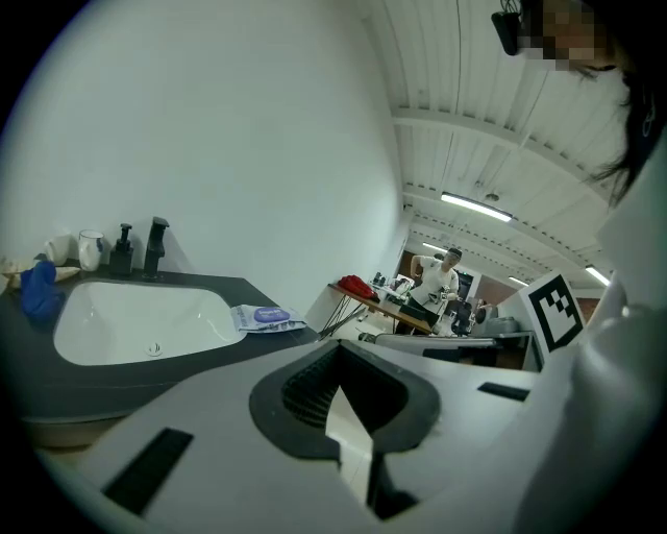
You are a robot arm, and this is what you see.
nearer of the spot at (x=419, y=195) and the spot at (x=291, y=296) ... The spot at (x=291, y=296).
distance camera to the spot at (x=337, y=321) ... 2.02 m.
3D distance between the spot at (x=291, y=296) and the spot at (x=419, y=195) ... 3.36 m.
